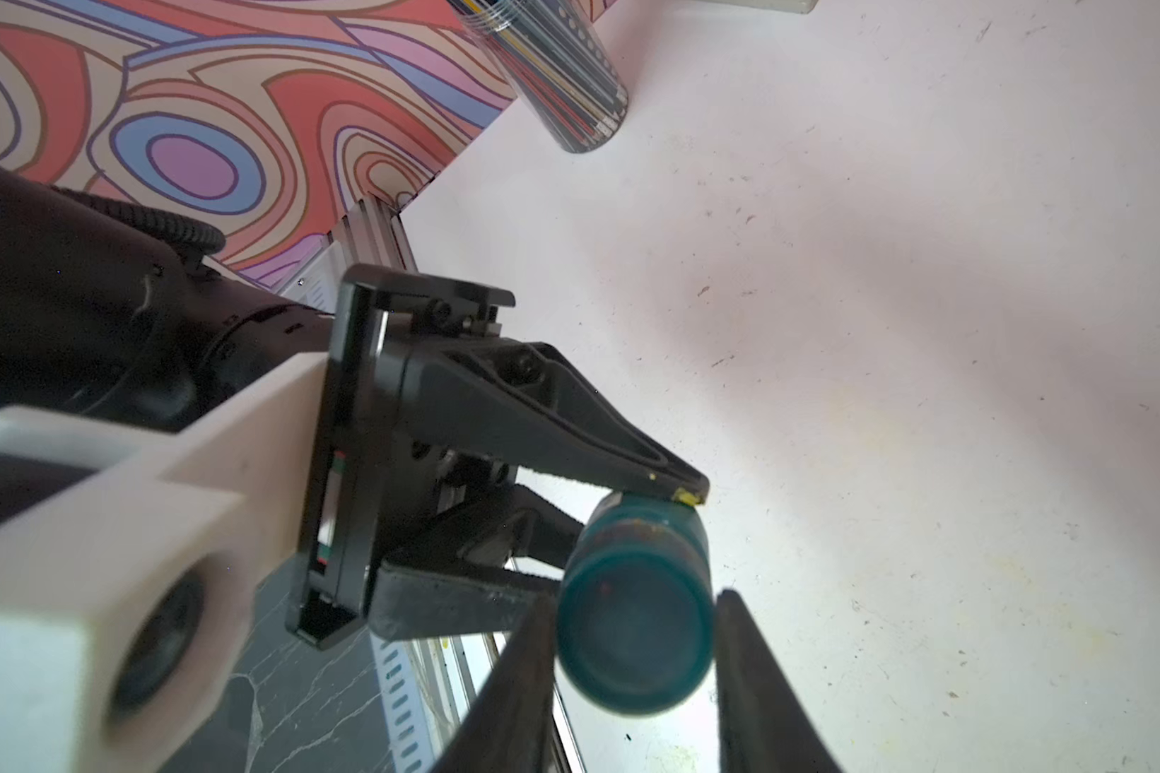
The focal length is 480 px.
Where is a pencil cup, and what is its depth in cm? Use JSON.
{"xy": [537, 35], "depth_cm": 36.6}
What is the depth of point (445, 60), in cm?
54.6
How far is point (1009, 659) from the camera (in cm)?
24.1
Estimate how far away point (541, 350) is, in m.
0.162
